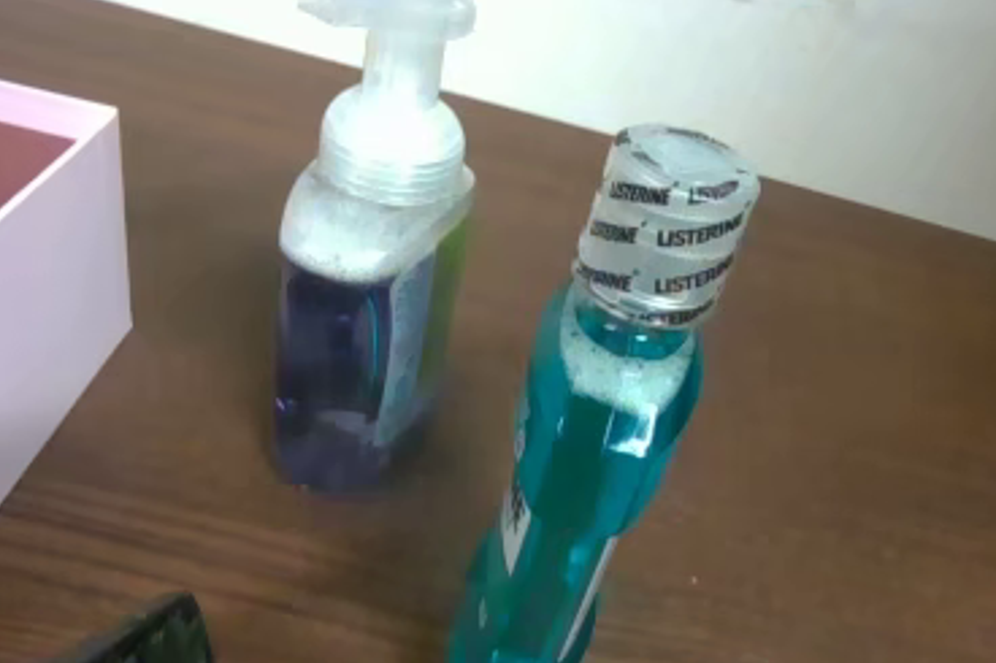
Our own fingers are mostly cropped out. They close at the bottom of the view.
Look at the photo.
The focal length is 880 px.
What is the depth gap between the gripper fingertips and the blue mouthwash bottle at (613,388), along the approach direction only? 89 mm
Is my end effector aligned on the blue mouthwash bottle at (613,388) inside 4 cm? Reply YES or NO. YES
